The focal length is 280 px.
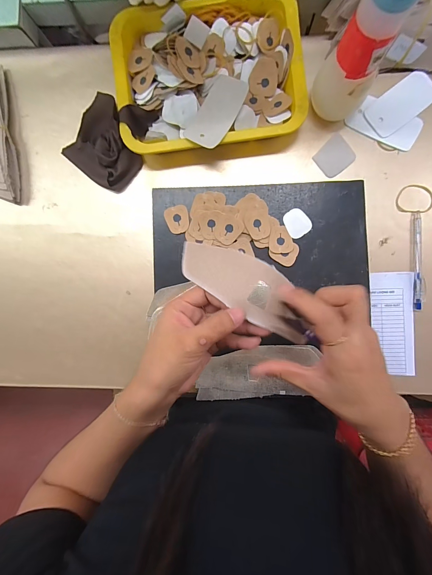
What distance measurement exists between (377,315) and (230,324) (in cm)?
28.7

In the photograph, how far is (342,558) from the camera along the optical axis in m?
0.18

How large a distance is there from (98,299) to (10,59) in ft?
1.28

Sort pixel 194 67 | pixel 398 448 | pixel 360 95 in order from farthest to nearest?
pixel 194 67 > pixel 360 95 > pixel 398 448

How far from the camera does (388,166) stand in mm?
410

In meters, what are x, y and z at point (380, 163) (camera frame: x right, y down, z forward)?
(0.239, -0.181, 0.410)

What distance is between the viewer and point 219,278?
25.8cm

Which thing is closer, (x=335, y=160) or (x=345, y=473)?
(x=345, y=473)

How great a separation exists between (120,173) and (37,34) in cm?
25.0

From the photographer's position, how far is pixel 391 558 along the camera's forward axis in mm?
179

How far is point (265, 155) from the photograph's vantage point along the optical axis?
421mm

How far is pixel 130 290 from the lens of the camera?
43.5 cm

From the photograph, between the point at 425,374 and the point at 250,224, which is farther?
the point at 425,374

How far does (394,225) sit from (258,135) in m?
0.23

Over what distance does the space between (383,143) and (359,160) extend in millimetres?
41

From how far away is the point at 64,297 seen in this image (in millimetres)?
438

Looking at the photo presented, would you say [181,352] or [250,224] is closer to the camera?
[181,352]

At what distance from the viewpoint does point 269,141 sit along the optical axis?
419 millimetres

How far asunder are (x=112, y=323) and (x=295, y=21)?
1.600ft

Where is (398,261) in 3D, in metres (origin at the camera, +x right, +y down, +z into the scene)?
(0.265, -0.037, 0.411)

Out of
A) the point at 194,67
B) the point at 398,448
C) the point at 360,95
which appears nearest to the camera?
the point at 398,448

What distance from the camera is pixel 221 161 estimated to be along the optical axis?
42.5 centimetres

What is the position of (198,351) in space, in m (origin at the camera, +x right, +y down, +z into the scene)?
(-0.015, 0.053, 0.233)
